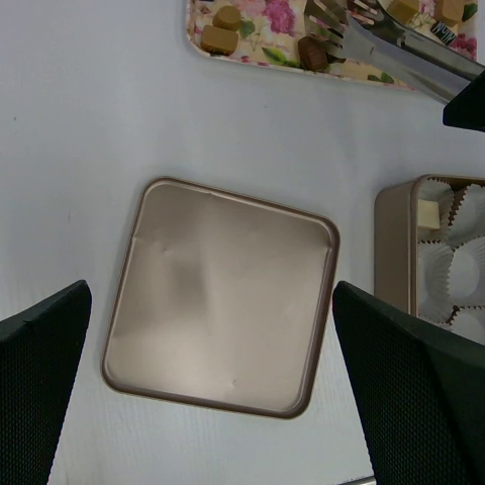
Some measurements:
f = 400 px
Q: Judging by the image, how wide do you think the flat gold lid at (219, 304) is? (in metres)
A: 0.190 m.
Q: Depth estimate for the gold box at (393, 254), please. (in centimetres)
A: 35.4 cm.
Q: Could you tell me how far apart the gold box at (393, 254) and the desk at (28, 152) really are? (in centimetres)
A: 32.8 cm.
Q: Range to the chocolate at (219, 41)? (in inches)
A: 13.7 in.
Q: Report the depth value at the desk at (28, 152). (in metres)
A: 0.329 m.
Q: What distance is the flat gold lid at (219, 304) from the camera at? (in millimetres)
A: 353 mm.
